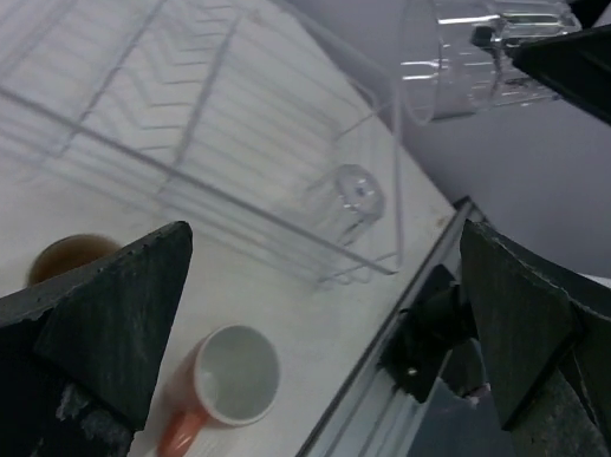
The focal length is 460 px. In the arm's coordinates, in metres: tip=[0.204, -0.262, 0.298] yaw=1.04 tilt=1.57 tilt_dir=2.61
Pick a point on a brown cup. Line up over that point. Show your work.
Brown cup: at (75, 250)
Going straight down, the gripper lands at: (94, 431)
Gap right in the image ≈ -0.060 m
Gap up in the image ≈ 0.091 m
Image right, in the arm's axes = (cos(yaw), sin(yaw)) = (cos(1.04), sin(1.04)) = (0.506, 0.862)
Image up, in the arm's axes = (-sin(yaw), cos(yaw)) = (-0.862, 0.506)
Move = gap right * image right + gap up * image up = -0.060 * (0.506, 0.862) + 0.091 * (-0.862, 0.506) = (-0.109, -0.006) m
Goal = tip + move = (0.204, -0.262) + (-0.109, -0.006) = (0.095, -0.268) m
Distance to move = sqrt((-0.109)^2 + (-0.006)^2) = 0.109 m
Already lined up (within 0.02 m)? 0.109 >= 0.02, so no
